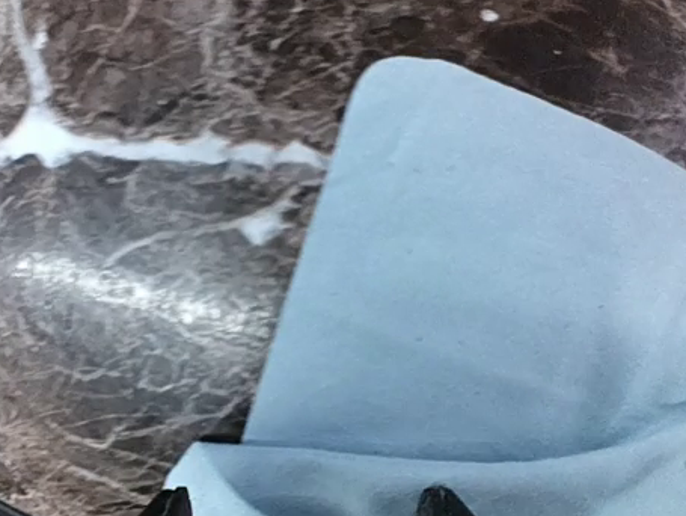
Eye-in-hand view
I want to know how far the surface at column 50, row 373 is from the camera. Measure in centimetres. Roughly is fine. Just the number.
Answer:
11
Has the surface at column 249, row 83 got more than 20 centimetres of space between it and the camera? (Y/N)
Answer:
N
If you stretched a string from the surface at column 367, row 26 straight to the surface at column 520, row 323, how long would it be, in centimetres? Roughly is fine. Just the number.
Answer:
6
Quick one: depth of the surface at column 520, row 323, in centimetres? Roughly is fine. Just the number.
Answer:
10
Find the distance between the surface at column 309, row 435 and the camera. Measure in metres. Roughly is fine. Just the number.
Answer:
0.11
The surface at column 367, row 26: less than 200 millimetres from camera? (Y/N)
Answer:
Y
